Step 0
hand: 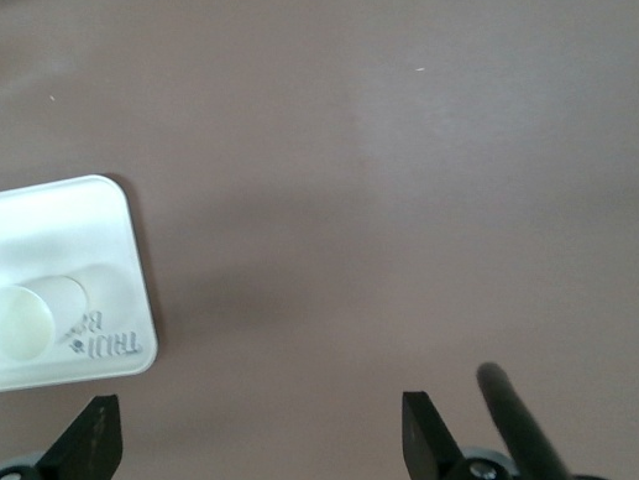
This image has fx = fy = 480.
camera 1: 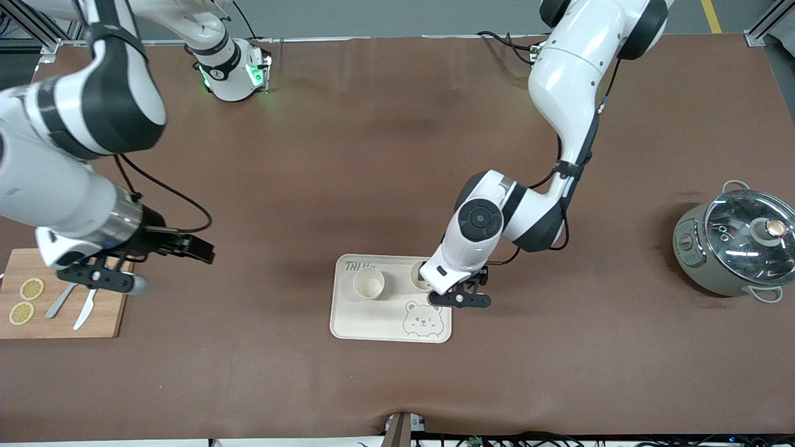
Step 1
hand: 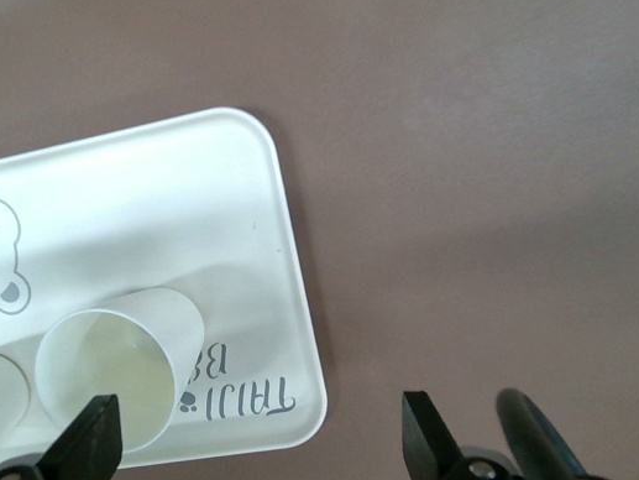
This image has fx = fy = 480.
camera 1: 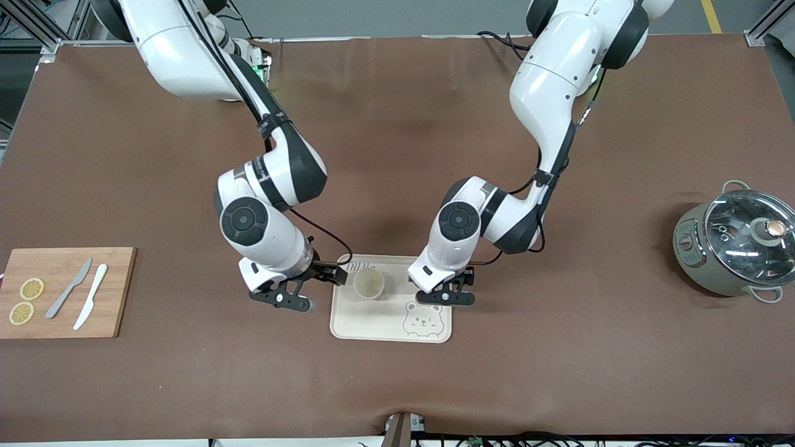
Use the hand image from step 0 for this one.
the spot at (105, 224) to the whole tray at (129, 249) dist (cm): 4
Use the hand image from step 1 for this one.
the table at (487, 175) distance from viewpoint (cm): 29
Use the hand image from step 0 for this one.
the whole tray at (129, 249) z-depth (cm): 51
